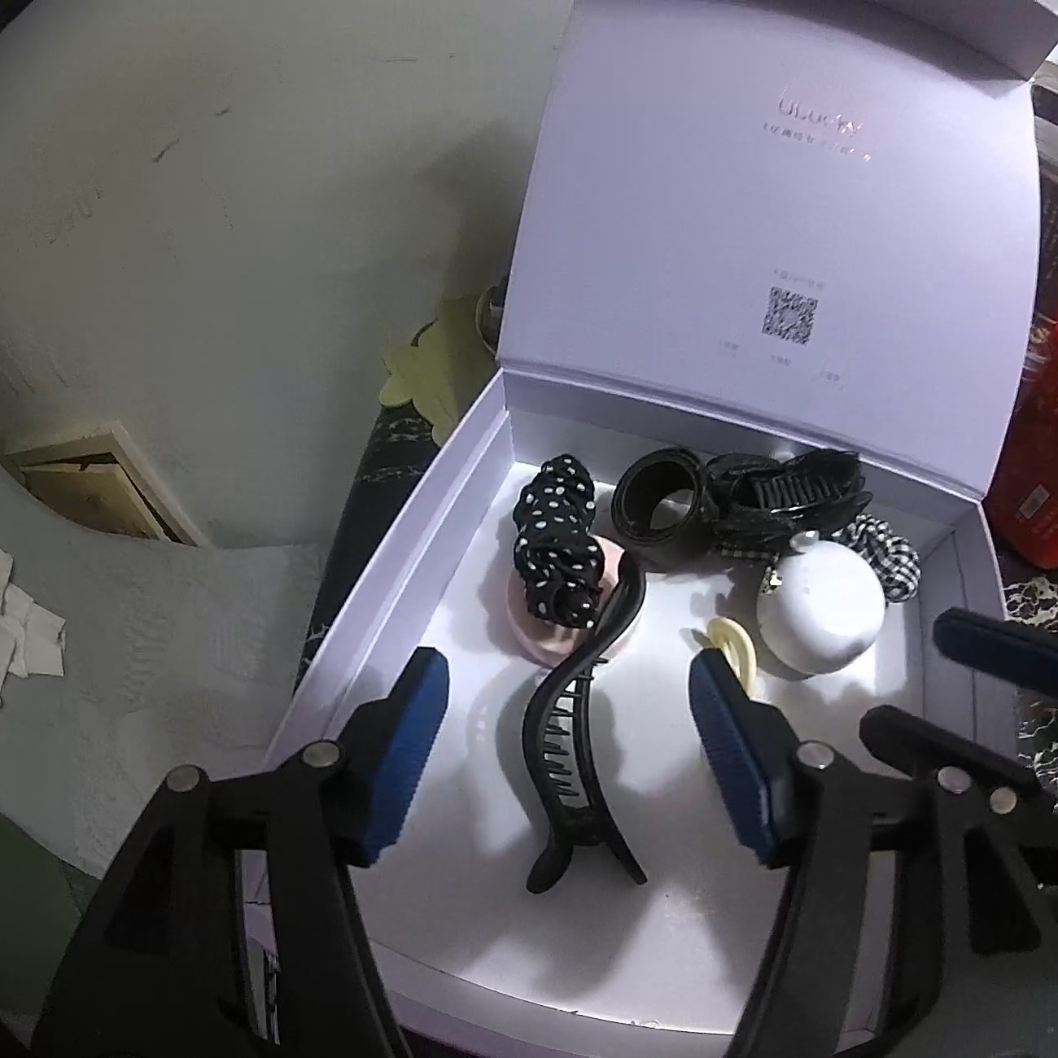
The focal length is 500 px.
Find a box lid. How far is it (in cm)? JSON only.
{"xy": [765, 243], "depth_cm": 15.9}
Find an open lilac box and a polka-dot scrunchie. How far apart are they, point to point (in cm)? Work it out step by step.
Open lilac box: at (392, 570), depth: about 15.8 cm
Polka-dot scrunchie: at (557, 540), depth: about 15.1 cm
Offset in the image plane: about 5.6 cm
Depth offset = 15.8 - 15.1 = 0.7 cm
Total distance = sqrt(offset in the image plane^2 + depth offset^2) = sqrt(5.6^2 + 0.7^2) = 5.6 cm
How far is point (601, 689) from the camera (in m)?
0.178
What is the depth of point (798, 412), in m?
0.179
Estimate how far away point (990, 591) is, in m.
0.147
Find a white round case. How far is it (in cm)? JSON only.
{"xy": [822, 611], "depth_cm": 16.1}
